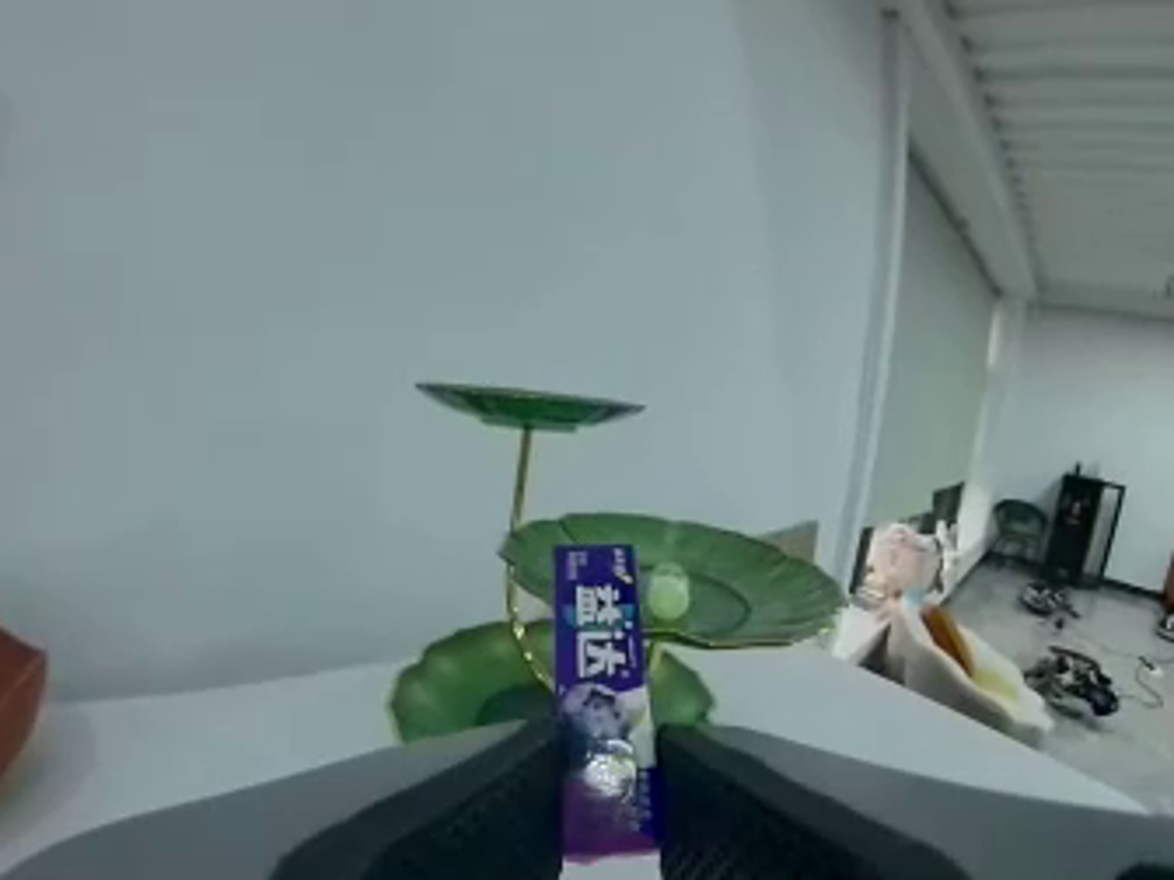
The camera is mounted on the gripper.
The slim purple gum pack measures 1.9cm across.
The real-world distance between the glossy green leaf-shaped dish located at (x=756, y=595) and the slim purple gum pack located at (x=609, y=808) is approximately 24.3cm.
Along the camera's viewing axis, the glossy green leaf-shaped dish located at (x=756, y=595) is 32.4cm out.
